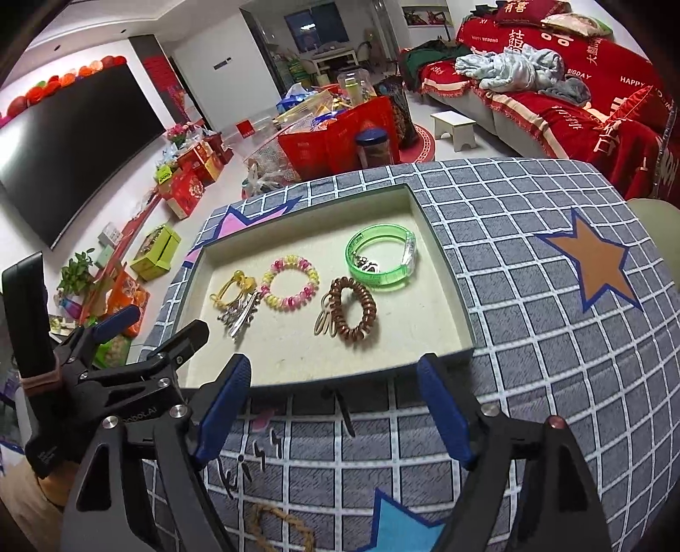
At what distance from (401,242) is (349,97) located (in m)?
0.94

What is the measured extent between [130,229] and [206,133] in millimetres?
1730

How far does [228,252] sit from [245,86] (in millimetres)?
4655

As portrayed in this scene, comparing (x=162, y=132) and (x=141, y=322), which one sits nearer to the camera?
(x=141, y=322)

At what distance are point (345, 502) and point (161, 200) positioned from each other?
2387 mm

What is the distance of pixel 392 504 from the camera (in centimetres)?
13.6

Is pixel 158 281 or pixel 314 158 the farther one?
pixel 158 281

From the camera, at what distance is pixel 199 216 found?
6.057 ft

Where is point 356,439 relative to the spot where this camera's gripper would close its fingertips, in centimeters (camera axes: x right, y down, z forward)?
(1.7, 7.6, 4.6)

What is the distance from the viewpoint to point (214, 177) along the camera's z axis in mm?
2212

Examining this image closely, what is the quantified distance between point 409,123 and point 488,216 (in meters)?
0.70

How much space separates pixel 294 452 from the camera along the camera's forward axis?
0.589 ft

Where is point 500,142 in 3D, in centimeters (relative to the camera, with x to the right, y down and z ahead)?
(107.1, -95.1, 122.2)

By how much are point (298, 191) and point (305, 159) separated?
0.34 m

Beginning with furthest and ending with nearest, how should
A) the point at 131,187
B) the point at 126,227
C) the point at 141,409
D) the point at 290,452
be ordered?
the point at 131,187, the point at 126,227, the point at 290,452, the point at 141,409

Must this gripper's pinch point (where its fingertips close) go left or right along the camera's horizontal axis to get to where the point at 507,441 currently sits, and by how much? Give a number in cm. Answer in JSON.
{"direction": "right", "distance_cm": 5.0}

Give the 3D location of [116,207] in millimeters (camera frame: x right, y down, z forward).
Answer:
(-1811, -692, 1550)

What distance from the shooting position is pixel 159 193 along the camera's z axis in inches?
69.19

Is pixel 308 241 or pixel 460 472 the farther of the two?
pixel 308 241

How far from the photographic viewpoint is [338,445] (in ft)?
0.58

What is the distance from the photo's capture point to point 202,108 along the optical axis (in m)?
3.31

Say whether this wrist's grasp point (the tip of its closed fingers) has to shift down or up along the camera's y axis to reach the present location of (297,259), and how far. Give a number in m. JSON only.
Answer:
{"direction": "up", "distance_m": 0.071}

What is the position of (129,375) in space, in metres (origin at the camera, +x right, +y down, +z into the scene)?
(-0.113, 0.047, 0.107)

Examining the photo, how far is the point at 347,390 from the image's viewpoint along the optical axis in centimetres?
20.0

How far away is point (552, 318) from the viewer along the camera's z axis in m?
0.17

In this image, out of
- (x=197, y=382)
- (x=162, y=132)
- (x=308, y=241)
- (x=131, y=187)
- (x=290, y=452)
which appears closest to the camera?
(x=290, y=452)

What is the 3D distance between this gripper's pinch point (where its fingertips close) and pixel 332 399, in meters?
0.09
